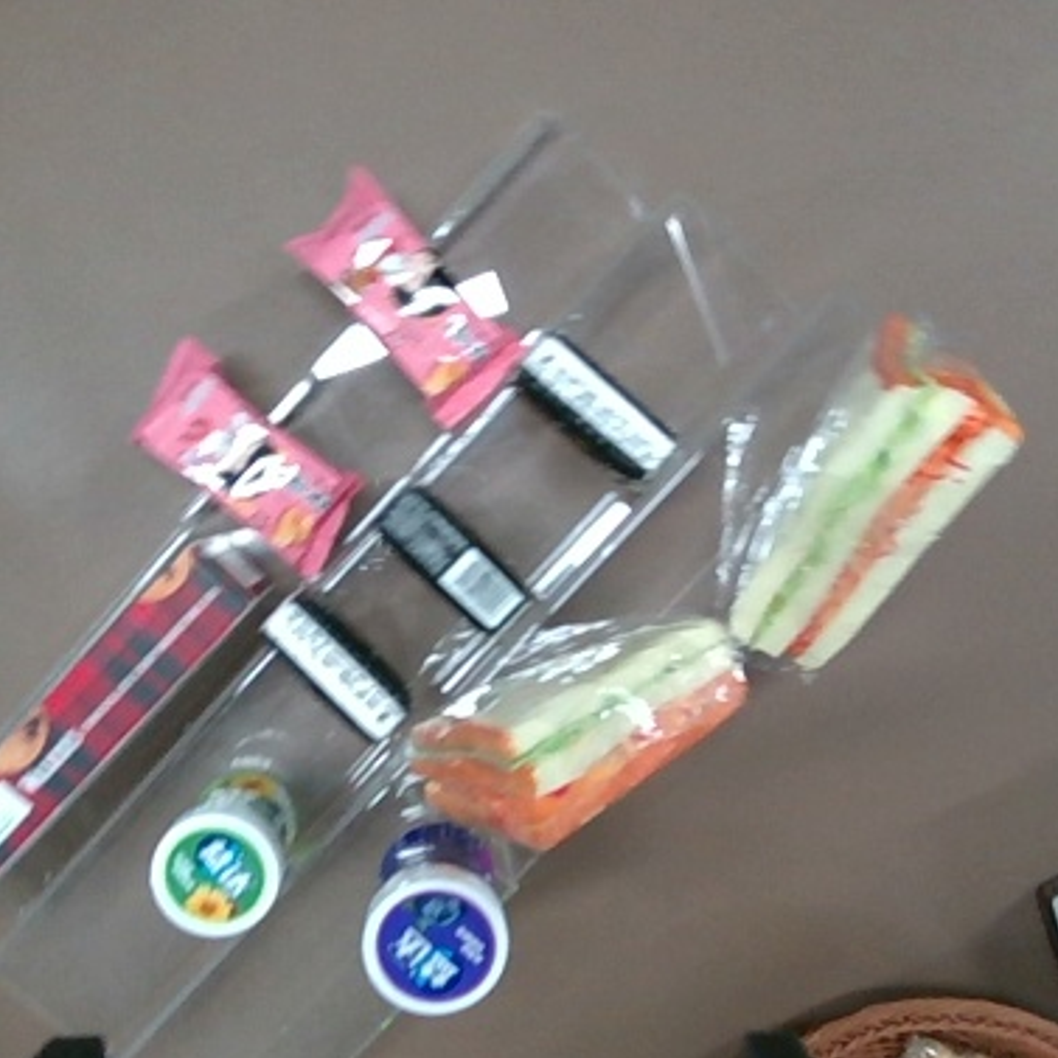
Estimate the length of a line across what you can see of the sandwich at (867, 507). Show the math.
Physical size ≈ 5.3 cm
Endpoints: (807, 469), (928, 545)
Apparent size = √((928 - 807)² + (545 - 469)²) = 143 px
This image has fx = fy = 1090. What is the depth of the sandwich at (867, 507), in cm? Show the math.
Distance from the camera = focal length × physical size / apparent size = 1090 × 5.3 / 143 = 40.4 cm
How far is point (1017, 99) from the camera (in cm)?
59.1
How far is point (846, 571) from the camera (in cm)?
42.8
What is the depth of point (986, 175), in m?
0.597
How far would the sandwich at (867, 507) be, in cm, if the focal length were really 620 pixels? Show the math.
Distance from the camera = focal length × physical size / apparent size = 620 × 5.3 / 143 = 23.0 cm
